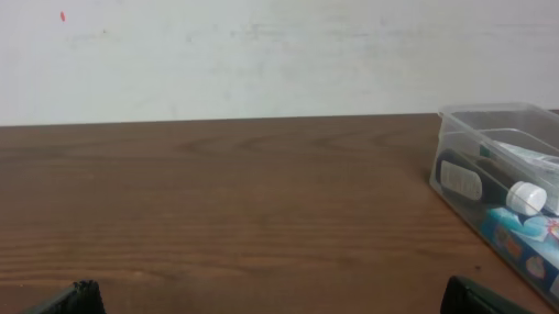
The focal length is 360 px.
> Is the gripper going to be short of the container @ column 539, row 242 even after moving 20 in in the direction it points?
No.
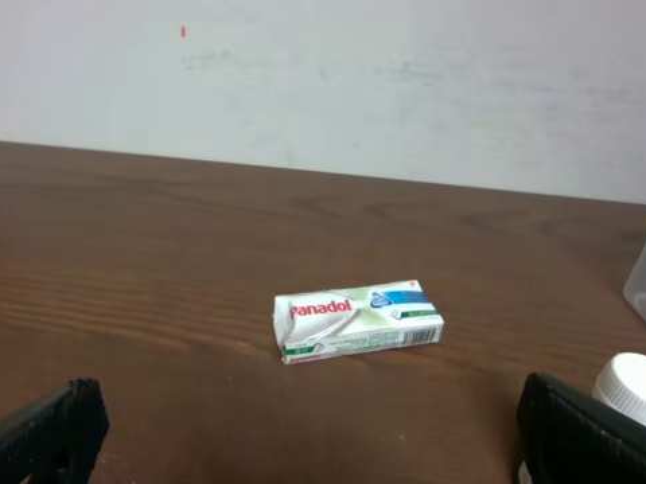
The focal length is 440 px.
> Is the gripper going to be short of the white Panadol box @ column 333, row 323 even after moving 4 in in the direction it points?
Yes.
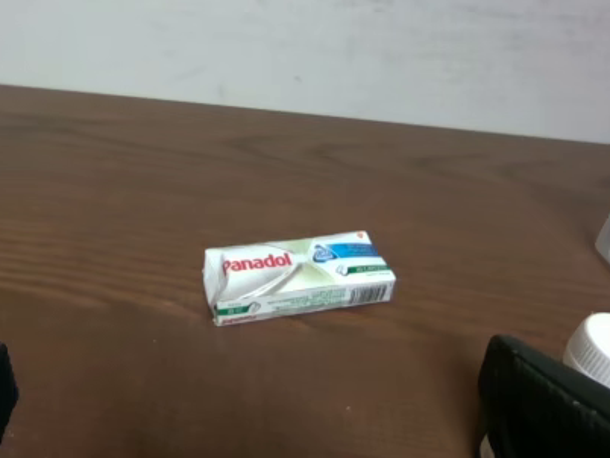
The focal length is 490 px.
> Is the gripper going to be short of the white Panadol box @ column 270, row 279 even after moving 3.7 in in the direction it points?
Yes.
